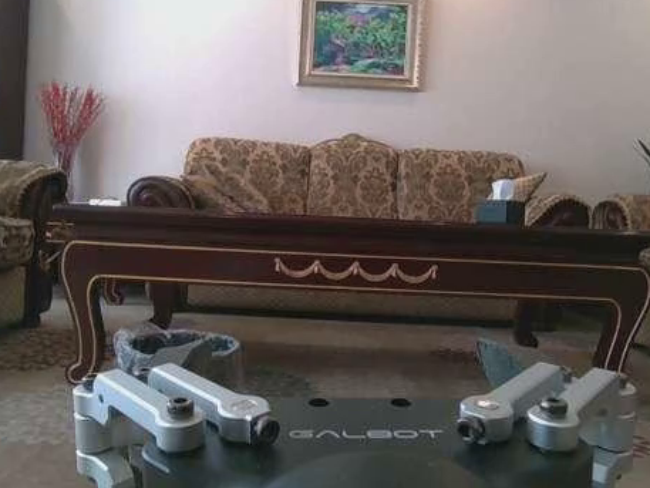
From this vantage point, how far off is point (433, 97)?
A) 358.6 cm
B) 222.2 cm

A) 358.6 cm

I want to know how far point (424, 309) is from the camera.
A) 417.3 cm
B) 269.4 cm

B) 269.4 cm

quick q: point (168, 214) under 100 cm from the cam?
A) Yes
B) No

B) No

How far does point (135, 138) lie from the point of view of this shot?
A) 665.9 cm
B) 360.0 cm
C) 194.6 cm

B) 360.0 cm

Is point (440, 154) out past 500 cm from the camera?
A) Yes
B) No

B) No

